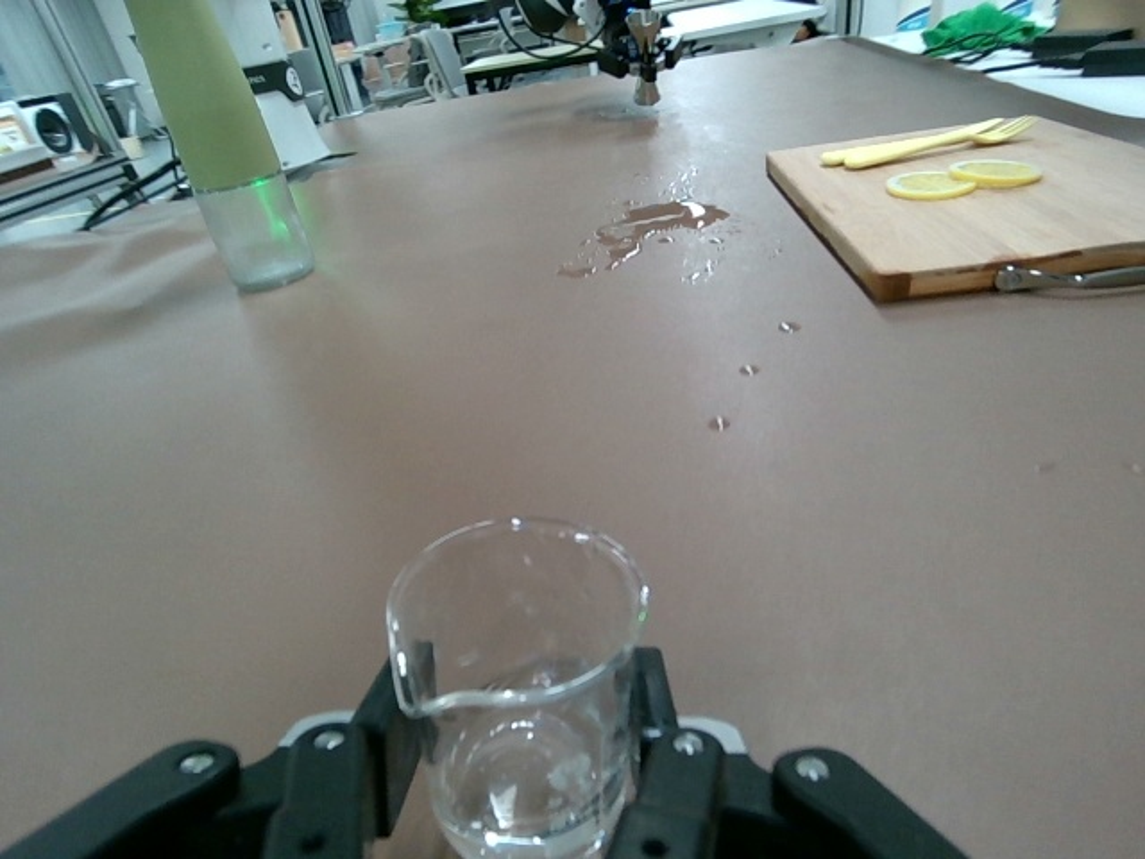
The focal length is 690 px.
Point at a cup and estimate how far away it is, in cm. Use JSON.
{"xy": [514, 618], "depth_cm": 17.5}
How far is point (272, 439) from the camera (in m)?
0.356
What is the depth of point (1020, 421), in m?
0.275
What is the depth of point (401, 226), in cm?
68.7
